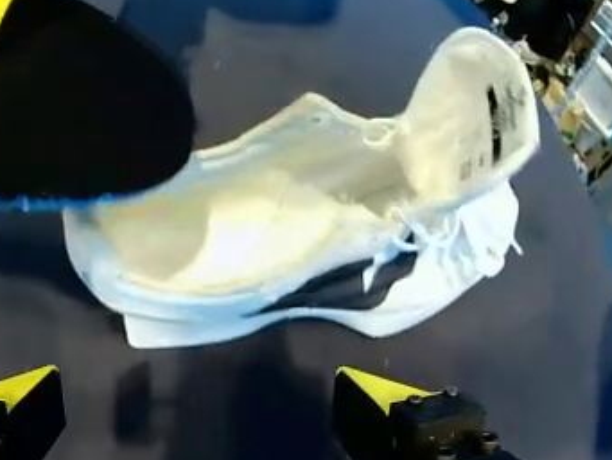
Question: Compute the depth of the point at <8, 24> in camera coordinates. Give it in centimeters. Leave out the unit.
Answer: 7.5

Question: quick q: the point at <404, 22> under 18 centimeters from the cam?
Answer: no

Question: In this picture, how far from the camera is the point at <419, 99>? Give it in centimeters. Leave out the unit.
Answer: 16.3

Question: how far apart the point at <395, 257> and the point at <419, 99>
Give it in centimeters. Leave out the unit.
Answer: 7.8

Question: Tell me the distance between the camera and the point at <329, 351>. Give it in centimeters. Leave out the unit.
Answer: 23.5

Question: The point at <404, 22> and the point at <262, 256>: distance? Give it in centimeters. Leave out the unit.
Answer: 35.6

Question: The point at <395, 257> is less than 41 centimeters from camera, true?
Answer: yes

